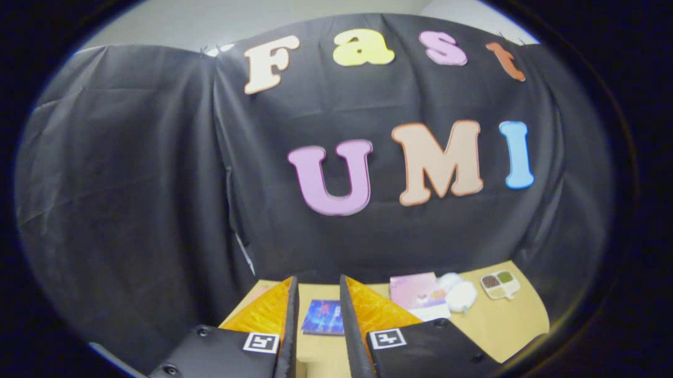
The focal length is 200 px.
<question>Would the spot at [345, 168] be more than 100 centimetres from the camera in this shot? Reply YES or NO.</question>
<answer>NO</answer>
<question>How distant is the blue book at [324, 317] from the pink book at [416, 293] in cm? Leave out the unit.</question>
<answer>31.7</answer>
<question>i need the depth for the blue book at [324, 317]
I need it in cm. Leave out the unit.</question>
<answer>55.6</answer>
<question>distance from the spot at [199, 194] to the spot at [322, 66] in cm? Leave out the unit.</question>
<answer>84.5</answer>
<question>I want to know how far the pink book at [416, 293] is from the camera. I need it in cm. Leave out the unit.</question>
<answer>51.2</answer>
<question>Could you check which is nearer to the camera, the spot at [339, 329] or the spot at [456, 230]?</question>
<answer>spot at [339, 329]</answer>
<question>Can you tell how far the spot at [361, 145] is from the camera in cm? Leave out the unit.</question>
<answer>77.3</answer>
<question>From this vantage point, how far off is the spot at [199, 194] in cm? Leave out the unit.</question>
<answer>77.5</answer>
